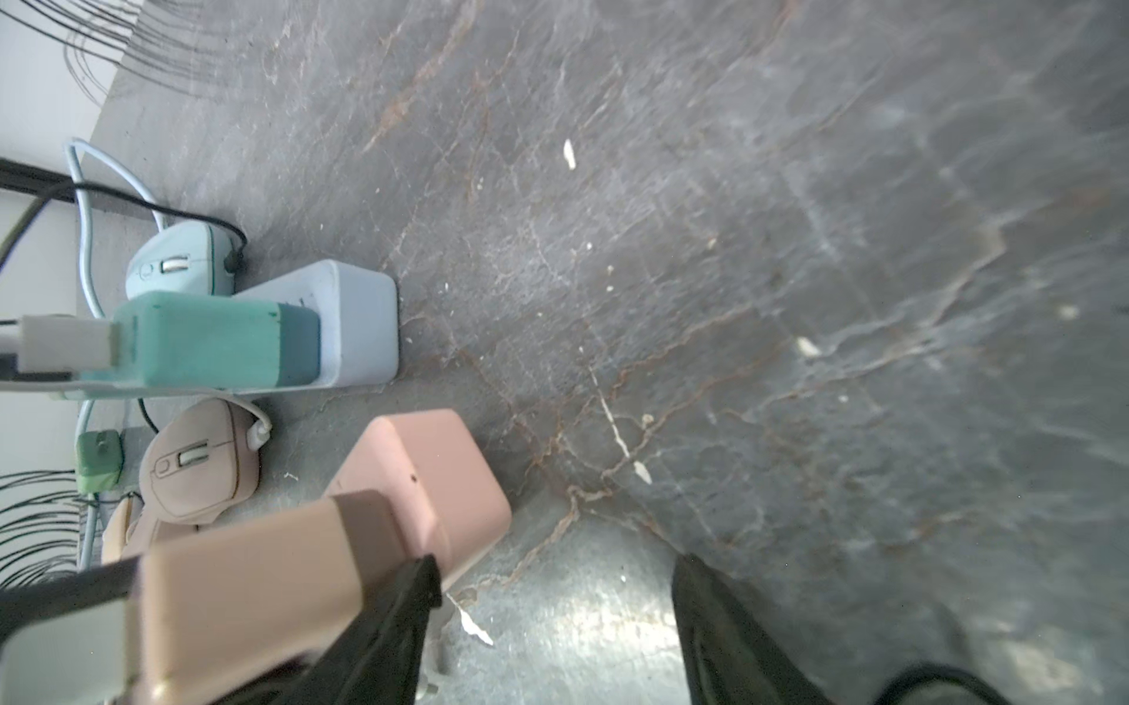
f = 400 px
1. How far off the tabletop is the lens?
10.3 cm.
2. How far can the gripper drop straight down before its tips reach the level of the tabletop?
2.2 cm.
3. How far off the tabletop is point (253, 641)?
7.1 cm.
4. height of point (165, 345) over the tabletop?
7.0 cm.
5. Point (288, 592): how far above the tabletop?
6.5 cm.
